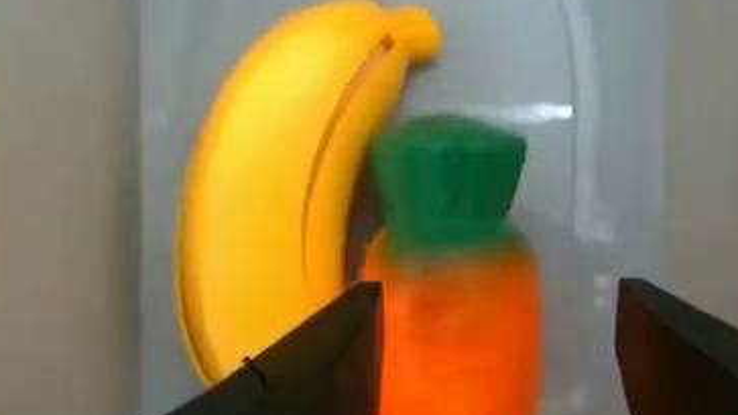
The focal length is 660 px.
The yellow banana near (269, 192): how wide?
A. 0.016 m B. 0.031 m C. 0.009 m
B
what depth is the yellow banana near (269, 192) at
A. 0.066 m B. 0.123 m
B
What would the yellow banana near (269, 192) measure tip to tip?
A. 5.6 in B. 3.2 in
B
